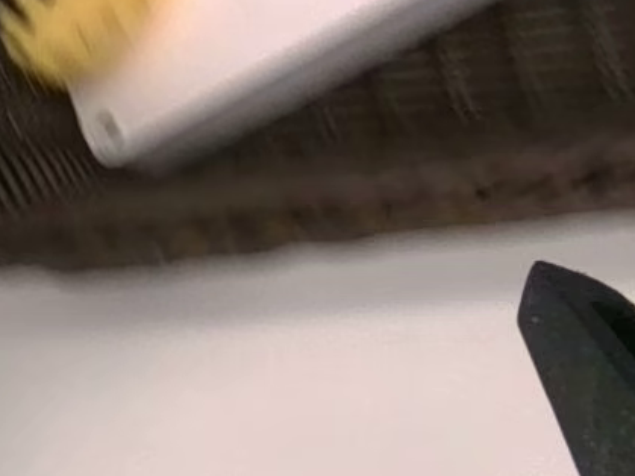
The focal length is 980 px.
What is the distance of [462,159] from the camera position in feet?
0.778

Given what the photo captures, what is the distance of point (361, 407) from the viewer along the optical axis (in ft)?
1.080

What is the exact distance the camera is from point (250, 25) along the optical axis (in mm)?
289

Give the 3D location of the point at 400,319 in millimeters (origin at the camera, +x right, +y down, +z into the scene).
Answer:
(25, 27, 332)

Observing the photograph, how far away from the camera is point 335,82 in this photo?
324 mm

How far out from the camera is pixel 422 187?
232 mm

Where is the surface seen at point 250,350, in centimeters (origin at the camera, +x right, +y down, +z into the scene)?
(-2.4, 3.9, 33.8)

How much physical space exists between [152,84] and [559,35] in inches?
4.83

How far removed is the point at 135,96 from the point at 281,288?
0.281ft

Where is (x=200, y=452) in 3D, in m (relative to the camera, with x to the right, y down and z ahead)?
(-0.041, 0.074, 0.335)

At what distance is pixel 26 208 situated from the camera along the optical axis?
0.851 feet

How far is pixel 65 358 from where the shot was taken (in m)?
0.348

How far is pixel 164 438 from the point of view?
338mm

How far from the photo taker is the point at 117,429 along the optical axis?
1.120 ft
